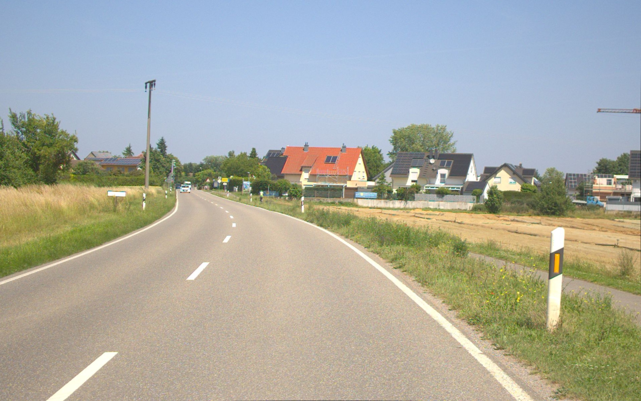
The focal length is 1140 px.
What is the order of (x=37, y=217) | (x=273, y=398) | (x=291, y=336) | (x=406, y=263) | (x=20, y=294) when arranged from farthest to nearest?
(x=37, y=217) > (x=406, y=263) > (x=20, y=294) > (x=291, y=336) > (x=273, y=398)

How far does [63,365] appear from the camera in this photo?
973 cm

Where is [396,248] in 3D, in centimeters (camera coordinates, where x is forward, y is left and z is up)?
(2505, -170, -112)

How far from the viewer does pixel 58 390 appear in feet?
27.8

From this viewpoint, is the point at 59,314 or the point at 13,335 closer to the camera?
the point at 13,335

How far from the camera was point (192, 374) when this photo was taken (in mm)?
9329

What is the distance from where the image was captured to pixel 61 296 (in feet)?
52.0

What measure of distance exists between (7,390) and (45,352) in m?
1.91

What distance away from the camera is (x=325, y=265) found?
21.7 meters

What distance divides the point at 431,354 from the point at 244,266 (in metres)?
11.1

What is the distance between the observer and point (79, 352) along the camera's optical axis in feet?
34.2

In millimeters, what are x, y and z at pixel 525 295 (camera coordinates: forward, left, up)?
(15275, -2772, -1316)

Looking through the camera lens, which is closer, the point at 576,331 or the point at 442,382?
the point at 442,382

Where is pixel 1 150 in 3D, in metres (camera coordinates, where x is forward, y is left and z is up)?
(67.48, 18.70, 2.67)

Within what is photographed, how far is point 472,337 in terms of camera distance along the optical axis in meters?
11.4

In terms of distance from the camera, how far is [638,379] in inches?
356

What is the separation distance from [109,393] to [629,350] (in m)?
5.10

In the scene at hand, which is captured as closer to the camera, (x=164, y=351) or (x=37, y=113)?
(x=164, y=351)

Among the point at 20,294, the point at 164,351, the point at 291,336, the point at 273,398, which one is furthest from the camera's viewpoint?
the point at 20,294

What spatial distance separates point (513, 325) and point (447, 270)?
7.15 metres

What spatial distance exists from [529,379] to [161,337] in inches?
159

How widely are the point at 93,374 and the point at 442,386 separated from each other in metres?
2.84

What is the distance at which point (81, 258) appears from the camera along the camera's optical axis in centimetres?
2387
